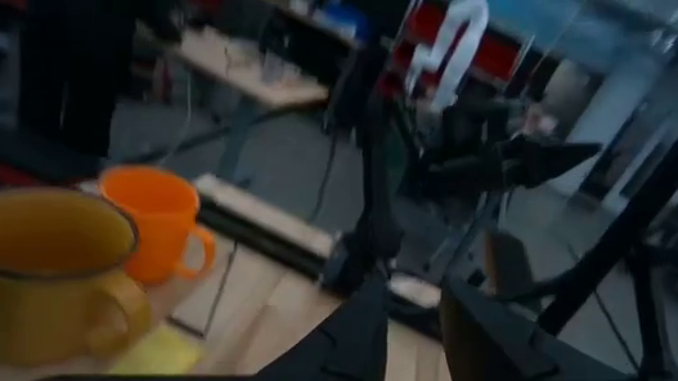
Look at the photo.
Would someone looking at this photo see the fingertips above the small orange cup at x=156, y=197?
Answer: no
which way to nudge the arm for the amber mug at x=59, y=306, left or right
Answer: left
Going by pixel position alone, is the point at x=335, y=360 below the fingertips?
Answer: yes
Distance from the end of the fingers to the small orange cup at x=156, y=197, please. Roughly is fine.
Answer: 17 inches
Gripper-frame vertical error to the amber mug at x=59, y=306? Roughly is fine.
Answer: down by 4 inches
